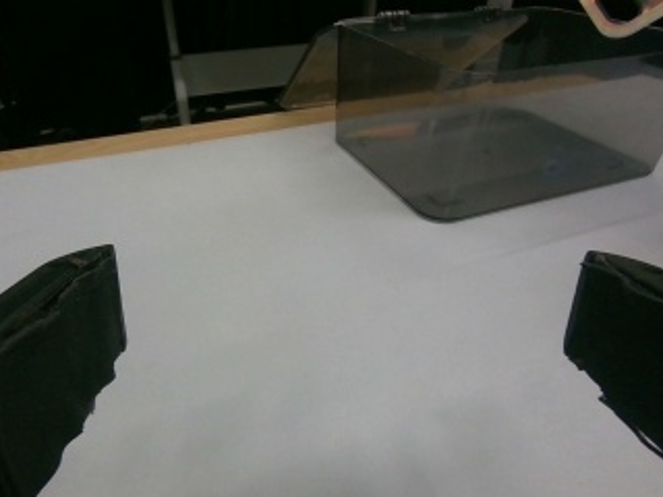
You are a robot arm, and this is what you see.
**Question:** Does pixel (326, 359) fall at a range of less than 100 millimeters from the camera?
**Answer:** no

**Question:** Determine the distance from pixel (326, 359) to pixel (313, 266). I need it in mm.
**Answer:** approximately 70 millimeters

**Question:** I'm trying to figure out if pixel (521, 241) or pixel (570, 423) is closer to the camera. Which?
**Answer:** pixel (570, 423)

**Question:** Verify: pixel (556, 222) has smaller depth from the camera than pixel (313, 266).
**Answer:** no

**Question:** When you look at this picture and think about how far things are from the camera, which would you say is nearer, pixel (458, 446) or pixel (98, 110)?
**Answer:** pixel (458, 446)

